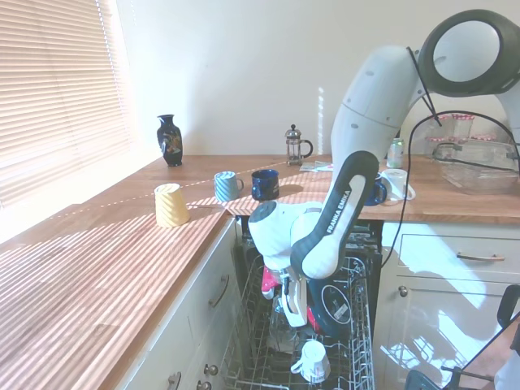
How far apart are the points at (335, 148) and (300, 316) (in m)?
0.361
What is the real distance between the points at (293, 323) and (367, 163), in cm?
38.2
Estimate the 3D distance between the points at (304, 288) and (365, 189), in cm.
33.4
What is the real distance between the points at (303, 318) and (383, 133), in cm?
41.0
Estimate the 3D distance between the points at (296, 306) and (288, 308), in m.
0.017
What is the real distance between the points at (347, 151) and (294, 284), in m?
0.327
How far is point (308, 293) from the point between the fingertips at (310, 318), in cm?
6.2
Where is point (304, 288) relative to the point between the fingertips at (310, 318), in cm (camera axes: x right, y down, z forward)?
-2.5, -9.4, -6.0
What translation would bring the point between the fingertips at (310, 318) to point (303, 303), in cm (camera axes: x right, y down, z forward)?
-3.3, -7.5, -10.6
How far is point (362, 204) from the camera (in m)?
0.542
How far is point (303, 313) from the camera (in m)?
0.691
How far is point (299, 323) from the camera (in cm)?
68.8
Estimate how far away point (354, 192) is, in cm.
53.3
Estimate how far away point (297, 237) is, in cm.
60.7
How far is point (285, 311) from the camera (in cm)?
68.0
